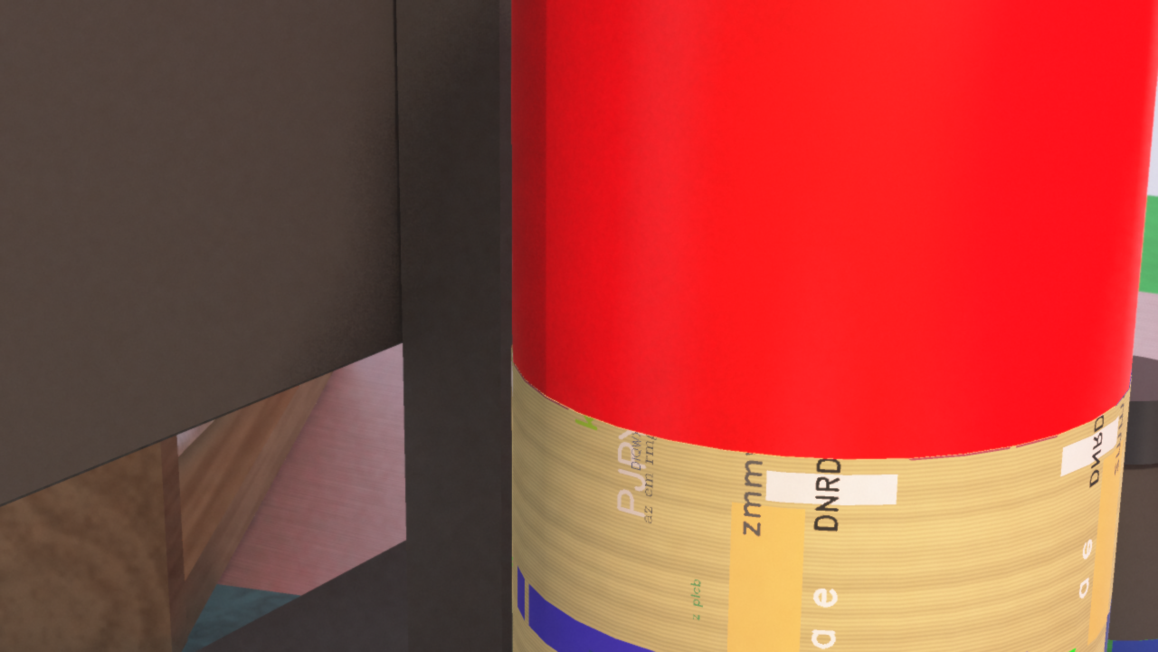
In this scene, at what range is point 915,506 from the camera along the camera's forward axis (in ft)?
0.86

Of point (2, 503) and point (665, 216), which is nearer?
point (665, 216)

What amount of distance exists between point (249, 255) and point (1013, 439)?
17.5cm

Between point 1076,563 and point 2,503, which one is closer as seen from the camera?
point 1076,563

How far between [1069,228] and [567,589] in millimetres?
83

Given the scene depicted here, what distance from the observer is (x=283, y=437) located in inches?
27.09

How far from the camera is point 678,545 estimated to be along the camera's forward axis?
0.885 ft

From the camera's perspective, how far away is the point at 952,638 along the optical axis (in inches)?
10.63

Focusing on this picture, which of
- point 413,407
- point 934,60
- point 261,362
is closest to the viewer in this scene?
point 934,60

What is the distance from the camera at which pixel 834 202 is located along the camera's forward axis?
0.824 ft

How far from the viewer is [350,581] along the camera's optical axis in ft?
1.89

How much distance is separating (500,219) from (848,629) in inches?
6.53

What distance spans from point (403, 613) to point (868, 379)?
31.7 cm

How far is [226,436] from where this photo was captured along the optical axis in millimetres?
666

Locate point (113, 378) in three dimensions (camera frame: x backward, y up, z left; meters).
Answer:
(-0.368, -0.009, 0.082)

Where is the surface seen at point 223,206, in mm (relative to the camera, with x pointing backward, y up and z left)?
(-384, 22, 65)

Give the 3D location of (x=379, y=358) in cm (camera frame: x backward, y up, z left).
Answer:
(-79.6, -1.2, 7.6)

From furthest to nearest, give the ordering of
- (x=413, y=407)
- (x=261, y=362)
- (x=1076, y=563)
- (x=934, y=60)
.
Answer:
(x=413, y=407), (x=261, y=362), (x=1076, y=563), (x=934, y=60)

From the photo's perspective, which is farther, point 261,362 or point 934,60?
point 261,362

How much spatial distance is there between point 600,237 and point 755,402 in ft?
0.10

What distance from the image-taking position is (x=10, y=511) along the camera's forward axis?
53.6 cm

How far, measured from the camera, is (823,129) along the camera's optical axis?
24.9 cm

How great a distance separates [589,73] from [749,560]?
6.5 centimetres
